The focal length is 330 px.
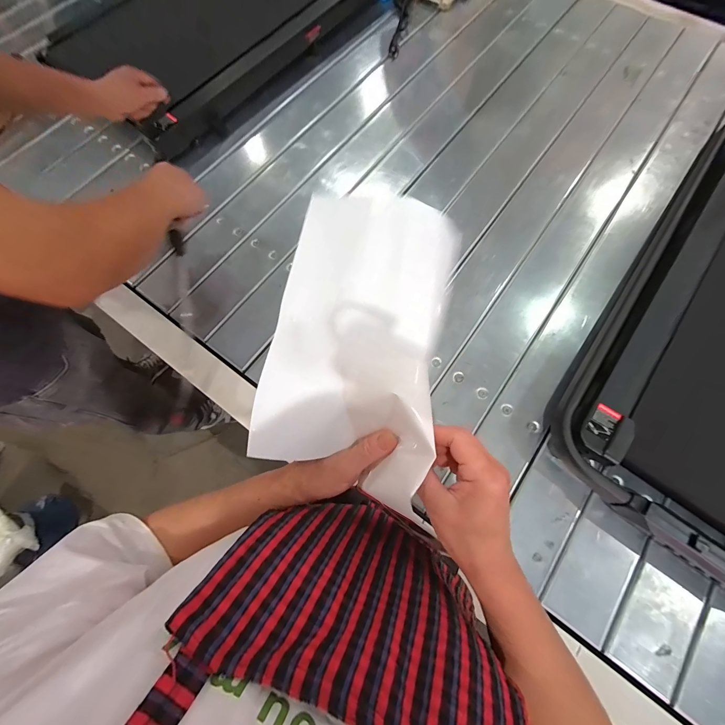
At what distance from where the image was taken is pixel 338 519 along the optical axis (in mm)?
308

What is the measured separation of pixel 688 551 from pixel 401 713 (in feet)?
1.769

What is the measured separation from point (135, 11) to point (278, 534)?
1567 mm

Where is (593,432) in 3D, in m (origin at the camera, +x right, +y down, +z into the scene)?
(0.356, 0.107, 0.511)

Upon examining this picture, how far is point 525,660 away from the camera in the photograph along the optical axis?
0.232 meters

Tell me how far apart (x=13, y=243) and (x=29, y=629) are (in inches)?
16.19

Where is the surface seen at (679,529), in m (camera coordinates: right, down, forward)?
(0.447, 0.235, 0.466)

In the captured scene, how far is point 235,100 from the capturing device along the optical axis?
2.718 ft

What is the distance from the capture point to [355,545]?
0.286 meters

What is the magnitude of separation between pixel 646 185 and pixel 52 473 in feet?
6.845

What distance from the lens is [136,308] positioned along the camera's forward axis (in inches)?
27.75

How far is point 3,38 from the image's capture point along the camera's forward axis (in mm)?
1085

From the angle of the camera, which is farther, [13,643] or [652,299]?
[652,299]

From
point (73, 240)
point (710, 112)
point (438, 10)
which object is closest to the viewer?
point (73, 240)

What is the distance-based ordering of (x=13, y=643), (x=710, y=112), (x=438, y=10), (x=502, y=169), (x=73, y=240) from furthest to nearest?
1. (x=438, y=10)
2. (x=710, y=112)
3. (x=502, y=169)
4. (x=73, y=240)
5. (x=13, y=643)

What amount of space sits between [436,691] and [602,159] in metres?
1.062

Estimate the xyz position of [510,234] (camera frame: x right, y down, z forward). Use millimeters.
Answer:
(317, -274, 710)

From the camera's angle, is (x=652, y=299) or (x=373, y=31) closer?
(x=652, y=299)

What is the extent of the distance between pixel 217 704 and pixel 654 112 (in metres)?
1.352

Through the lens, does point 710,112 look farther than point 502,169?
Yes

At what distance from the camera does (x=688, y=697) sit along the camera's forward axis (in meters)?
0.460

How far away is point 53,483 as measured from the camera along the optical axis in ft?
4.159

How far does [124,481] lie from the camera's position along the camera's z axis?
4.301 ft
